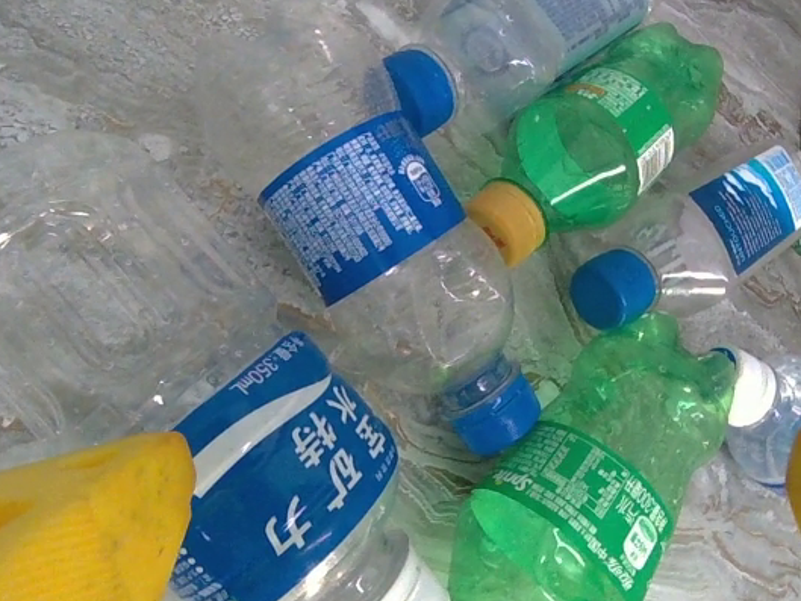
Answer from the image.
finger-to-heaped bottles at (397, 224) gap (centimeters) = 9
